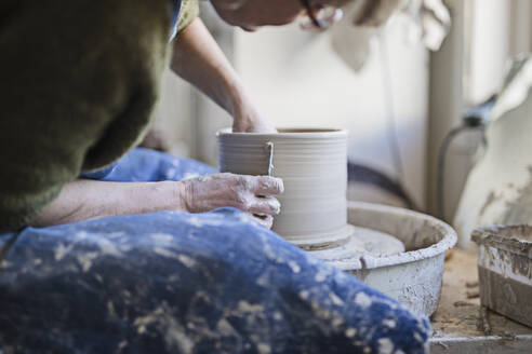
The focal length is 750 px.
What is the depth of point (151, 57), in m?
0.776
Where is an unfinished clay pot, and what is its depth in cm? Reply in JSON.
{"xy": [300, 178], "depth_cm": 108.3}
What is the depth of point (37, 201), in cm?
82.3
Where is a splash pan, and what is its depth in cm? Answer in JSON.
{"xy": [407, 266], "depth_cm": 99.3}
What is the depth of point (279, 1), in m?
0.844
